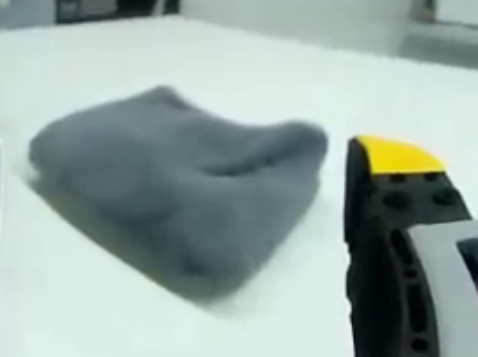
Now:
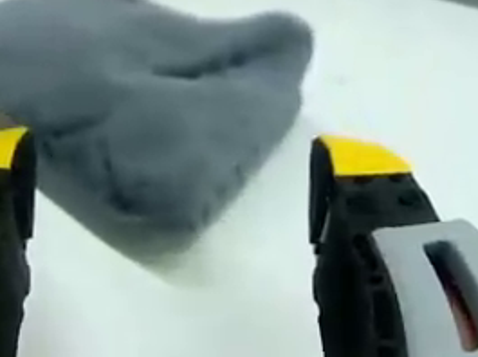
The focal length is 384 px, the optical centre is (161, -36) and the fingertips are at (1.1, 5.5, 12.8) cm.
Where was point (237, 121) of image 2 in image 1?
[269, 209]
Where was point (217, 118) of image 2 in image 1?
[254, 207]
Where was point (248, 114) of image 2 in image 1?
[277, 203]
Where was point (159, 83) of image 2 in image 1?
[207, 181]
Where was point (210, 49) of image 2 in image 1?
[246, 153]
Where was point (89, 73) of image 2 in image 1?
[152, 173]
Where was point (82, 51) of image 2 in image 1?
[145, 156]
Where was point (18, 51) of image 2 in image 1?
[96, 156]
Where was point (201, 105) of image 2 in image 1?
[240, 197]
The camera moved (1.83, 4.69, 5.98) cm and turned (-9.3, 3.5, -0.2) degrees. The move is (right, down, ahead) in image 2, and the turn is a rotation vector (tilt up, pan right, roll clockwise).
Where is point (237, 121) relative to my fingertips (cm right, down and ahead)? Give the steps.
Same point in image 1: (269, 209)
Lens distortion: too large to triangulate
Depth ≈ 16.3 cm
Right of the camera ≈ 3.5 cm
Down from the camera ≈ 7.2 cm
Offset = (right, down, depth) - fingertips = (3.5, 7.2, 16.3) - (1.1, 5.5, 12.8) = (2.4, 1.7, 3.5) cm
Between the fingers? no
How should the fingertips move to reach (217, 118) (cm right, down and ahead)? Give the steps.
Same point in image 1: (254, 207)
Lens distortion: too large to triangulate
Depth ≈ 16.2 cm
Right of the camera ≈ 2.5 cm
Down from the camera ≈ 7.0 cm
Offset = (right, down, depth) - fingertips = (2.5, 7.0, 16.2) - (1.1, 5.5, 12.8) = (1.4, 1.5, 3.4) cm
Between the fingers? no
